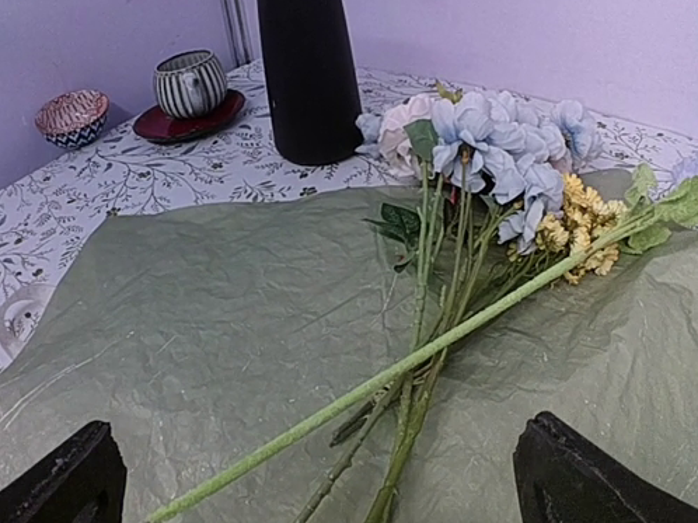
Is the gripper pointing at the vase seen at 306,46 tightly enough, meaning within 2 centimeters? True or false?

False

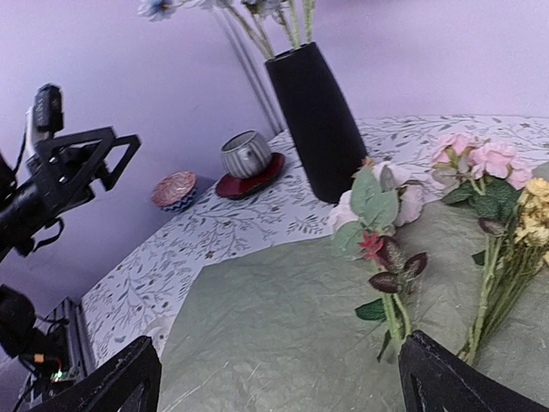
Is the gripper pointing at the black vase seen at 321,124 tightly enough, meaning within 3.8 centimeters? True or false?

False

